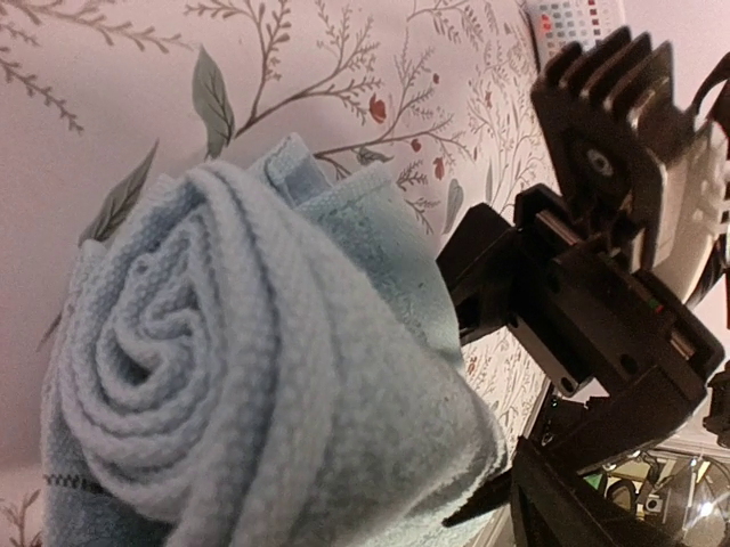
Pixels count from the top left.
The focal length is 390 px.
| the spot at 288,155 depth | 10 cm |
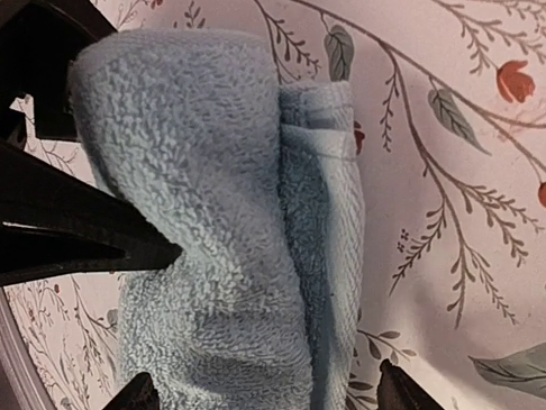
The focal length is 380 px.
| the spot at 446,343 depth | 10 cm |
